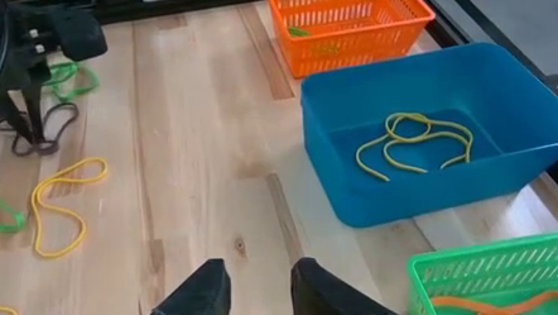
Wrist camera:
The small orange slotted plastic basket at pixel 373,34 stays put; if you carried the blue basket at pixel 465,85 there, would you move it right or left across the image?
left
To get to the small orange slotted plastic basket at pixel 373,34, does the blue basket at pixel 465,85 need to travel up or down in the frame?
up
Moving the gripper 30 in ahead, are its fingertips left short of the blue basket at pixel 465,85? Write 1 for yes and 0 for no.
0
